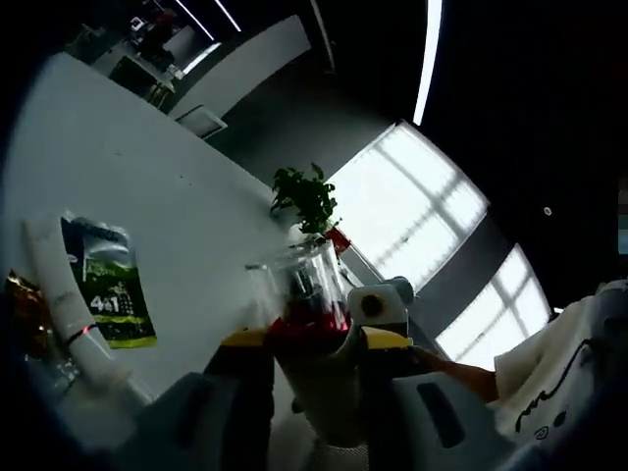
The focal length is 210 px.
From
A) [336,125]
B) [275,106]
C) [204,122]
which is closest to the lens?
[204,122]

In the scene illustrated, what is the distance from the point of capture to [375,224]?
243.8 centimetres

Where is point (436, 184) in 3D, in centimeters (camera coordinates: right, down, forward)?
(151.3, -63.9, 228.9)

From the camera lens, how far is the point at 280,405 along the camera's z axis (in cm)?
19.8

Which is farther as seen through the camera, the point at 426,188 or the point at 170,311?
the point at 426,188

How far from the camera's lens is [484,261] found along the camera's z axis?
1.977m

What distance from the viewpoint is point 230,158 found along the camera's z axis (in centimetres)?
288.2

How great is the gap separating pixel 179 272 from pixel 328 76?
3.752 metres

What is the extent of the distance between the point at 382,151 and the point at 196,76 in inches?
105.24

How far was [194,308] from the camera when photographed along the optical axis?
0.737 ft

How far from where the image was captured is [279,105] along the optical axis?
2.832 meters

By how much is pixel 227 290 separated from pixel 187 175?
387 millimetres

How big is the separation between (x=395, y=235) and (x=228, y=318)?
2.357m

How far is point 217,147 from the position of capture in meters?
2.961

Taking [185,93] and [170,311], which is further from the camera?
[185,93]

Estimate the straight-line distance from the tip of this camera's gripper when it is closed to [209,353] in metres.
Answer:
0.166

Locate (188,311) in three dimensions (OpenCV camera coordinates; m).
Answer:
(-0.163, 0.097, 0.212)

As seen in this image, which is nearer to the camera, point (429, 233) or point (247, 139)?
point (429, 233)

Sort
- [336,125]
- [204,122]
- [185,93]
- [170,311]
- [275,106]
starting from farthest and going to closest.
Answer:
[275,106] > [336,125] > [185,93] > [204,122] > [170,311]

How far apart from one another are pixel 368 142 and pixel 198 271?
8.885ft

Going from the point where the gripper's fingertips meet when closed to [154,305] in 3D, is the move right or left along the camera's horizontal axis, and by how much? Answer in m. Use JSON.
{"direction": "left", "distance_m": 0.183}

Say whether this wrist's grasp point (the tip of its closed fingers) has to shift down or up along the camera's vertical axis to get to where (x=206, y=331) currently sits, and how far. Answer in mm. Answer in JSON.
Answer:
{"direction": "down", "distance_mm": 71}

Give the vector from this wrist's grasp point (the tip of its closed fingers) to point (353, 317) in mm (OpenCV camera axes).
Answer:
(43, 43, 95)

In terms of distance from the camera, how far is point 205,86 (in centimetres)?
179.5

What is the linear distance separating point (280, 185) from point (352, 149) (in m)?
1.861

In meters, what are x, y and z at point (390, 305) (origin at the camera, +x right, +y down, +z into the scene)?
(0.079, 0.078, 0.209)

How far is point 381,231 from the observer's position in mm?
2411
